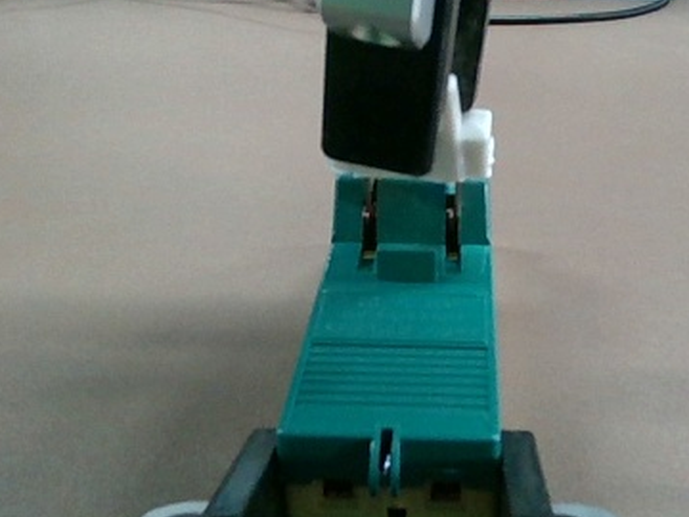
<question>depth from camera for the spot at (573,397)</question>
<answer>It's roughly 19 centimetres from the lens.</answer>
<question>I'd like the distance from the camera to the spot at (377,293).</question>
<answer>18 centimetres or so.</answer>
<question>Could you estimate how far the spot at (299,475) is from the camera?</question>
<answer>Estimated at 15 centimetres.</answer>
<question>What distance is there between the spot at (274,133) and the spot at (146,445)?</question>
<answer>Best guess: 20 centimetres.</answer>
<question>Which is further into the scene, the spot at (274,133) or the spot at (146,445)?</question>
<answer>The spot at (274,133) is deeper.</answer>
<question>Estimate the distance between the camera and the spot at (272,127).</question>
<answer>About 36 centimetres.</answer>
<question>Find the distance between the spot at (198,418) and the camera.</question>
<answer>Maybe 19 centimetres.</answer>
